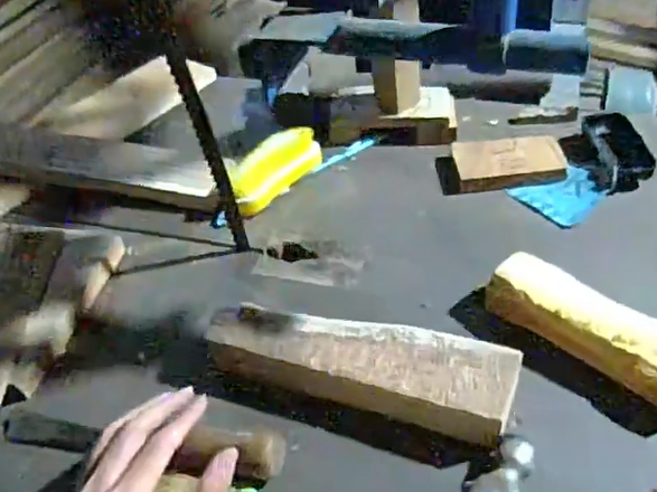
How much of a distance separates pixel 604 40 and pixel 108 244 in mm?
2119

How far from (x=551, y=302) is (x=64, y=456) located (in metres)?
0.416

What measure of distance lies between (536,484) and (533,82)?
497mm

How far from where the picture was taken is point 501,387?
1.476ft

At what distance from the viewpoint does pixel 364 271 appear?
1.991 ft

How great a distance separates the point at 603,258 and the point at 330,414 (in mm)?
308

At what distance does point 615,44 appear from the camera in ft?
7.274

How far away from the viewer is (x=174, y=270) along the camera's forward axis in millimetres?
628

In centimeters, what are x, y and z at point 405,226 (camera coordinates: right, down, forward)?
(8.0, -2.0, 65.2)

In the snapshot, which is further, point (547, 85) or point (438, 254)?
point (547, 85)

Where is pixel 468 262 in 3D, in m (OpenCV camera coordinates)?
(0.135, 0.016, 0.601)

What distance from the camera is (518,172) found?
66.3 centimetres

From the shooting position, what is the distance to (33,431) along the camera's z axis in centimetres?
52.6

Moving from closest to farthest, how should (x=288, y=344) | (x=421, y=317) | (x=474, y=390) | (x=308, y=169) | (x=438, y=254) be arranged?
1. (x=474, y=390)
2. (x=288, y=344)
3. (x=421, y=317)
4. (x=438, y=254)
5. (x=308, y=169)

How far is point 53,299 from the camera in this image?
0.594 metres

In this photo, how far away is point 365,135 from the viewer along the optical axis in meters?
0.742

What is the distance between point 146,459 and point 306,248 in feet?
0.933

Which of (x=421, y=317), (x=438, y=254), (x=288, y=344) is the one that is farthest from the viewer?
(x=438, y=254)

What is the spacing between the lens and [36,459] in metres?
0.521

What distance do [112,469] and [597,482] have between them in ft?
1.807

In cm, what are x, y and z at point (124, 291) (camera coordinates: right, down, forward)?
(-19.3, 4.3, 61.3)

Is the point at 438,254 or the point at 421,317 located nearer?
the point at 421,317

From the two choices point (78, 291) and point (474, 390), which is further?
point (78, 291)
